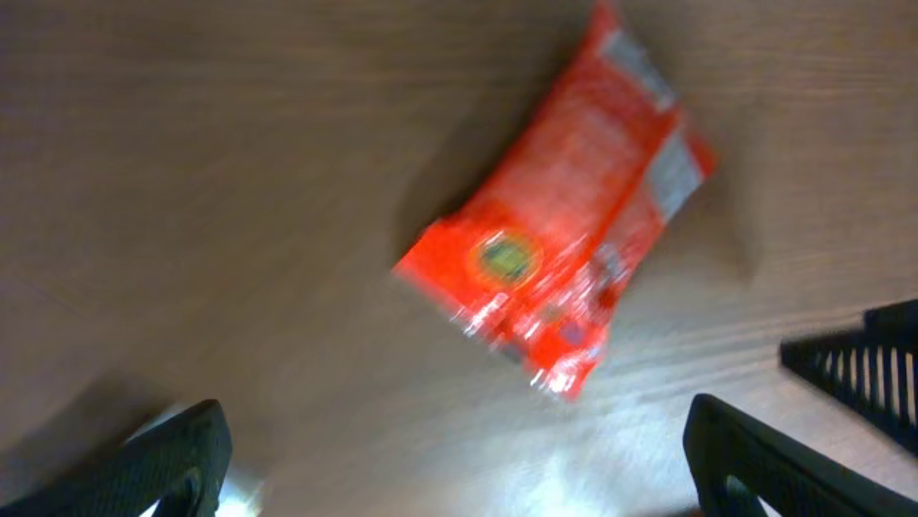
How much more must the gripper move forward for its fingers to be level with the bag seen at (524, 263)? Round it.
Close to 12 centimetres.
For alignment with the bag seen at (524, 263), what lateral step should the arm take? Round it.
About 3 centimetres to the right, I think.
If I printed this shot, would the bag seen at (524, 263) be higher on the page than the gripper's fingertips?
Yes.
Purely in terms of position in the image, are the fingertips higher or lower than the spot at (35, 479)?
The fingertips are higher in the image.
